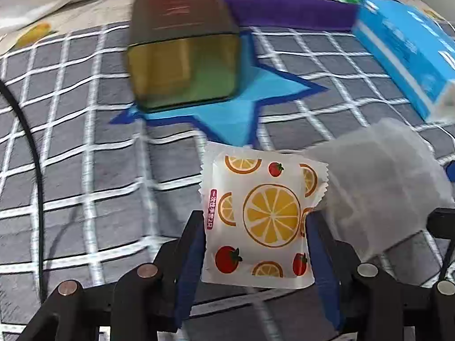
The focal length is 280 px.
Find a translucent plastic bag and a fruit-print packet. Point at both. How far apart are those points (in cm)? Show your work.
Translucent plastic bag: pixel (386, 180), depth: about 17.7 cm
Fruit-print packet: pixel (257, 196), depth: about 12.0 cm
Difference across the image: about 9.1 cm
Depth difference = 17.7 - 12.0 = 5.7 cm
Distance = sqrt(difference across the image^2 + depth difference^2) = sqrt(9.1^2 + 5.7^2) = 10.7 cm
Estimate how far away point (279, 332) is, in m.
0.113
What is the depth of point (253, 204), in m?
0.118
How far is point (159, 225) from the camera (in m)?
0.135
